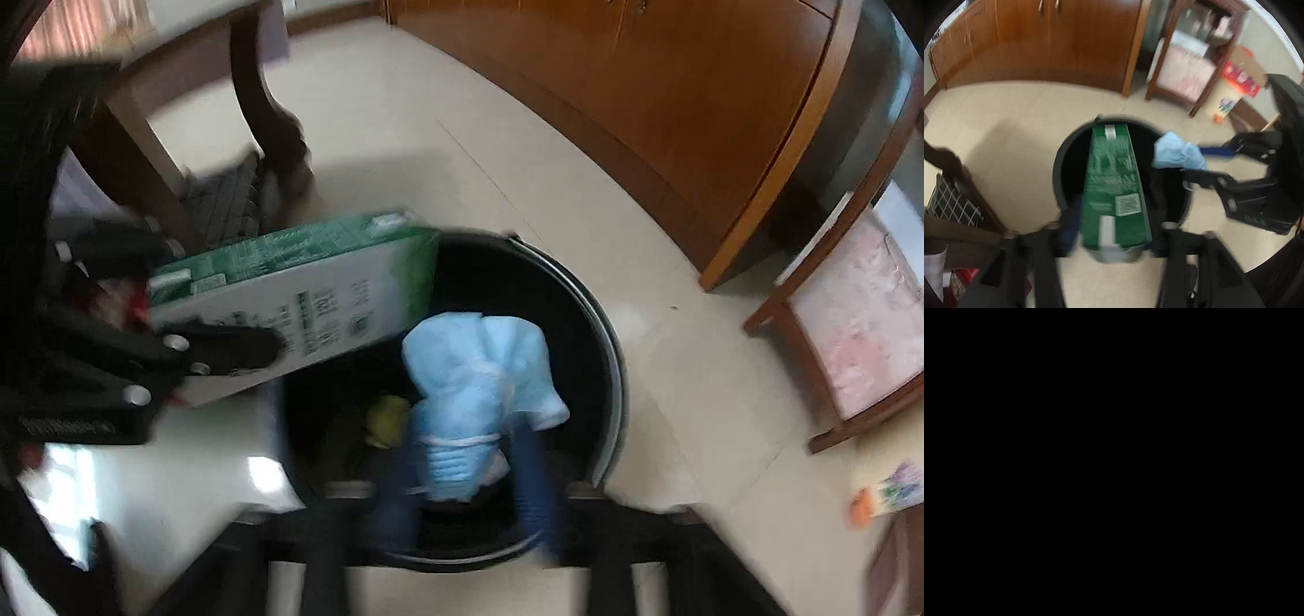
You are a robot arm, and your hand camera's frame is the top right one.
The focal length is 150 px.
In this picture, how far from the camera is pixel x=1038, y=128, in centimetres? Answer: 54.8
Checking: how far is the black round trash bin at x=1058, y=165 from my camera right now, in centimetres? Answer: 22.4
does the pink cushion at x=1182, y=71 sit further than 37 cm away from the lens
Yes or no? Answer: yes
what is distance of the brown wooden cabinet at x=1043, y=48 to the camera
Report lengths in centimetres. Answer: 49.8
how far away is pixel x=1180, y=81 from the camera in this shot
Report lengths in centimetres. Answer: 57.2
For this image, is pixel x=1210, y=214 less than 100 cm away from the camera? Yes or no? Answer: yes
